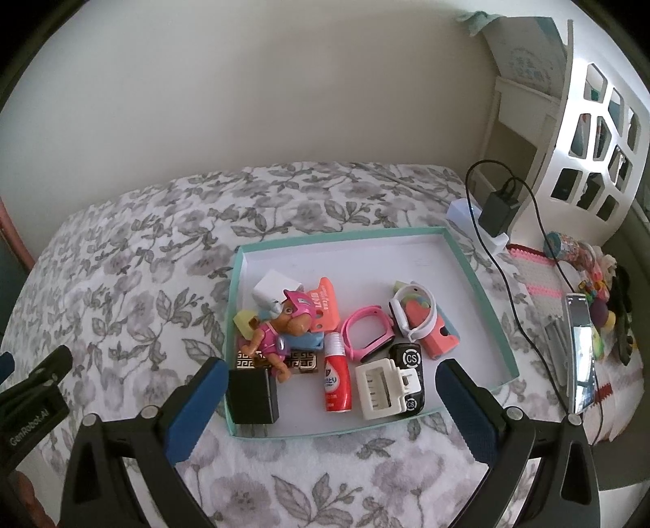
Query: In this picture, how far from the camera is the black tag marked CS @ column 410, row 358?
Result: 8.5 inches
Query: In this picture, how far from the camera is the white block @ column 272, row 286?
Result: 10.7 inches
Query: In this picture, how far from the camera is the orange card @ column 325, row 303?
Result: 10.0 inches
